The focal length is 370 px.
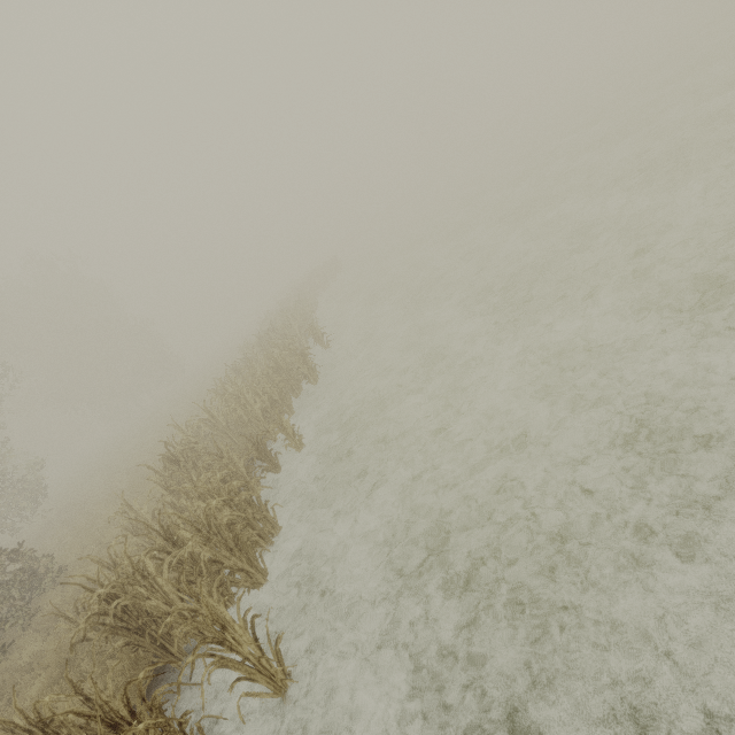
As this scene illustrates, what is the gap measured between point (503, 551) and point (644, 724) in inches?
69.6

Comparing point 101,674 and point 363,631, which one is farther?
point 101,674

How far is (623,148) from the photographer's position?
14.1 m

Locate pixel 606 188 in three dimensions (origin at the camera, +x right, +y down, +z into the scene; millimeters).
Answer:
(7778, -5801, 11938)

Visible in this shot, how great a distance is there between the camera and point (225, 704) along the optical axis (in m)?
4.58

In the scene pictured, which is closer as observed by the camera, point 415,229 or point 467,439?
point 467,439

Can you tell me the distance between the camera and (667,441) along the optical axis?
4242 mm

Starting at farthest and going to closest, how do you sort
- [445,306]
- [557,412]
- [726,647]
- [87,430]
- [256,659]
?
[87,430] → [445,306] → [557,412] → [256,659] → [726,647]

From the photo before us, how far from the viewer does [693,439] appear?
4.09m

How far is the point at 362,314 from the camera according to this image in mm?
18281

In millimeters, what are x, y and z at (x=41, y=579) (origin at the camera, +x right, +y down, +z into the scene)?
(-9842, 6405, 11109)

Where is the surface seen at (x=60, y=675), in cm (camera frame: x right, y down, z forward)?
(-536, 538, 641)

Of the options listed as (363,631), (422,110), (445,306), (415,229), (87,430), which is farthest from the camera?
(422,110)

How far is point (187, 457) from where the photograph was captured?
876 centimetres

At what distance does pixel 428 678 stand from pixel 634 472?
3.13 meters

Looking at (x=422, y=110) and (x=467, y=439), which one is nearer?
(x=467, y=439)

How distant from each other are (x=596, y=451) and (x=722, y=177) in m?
7.97
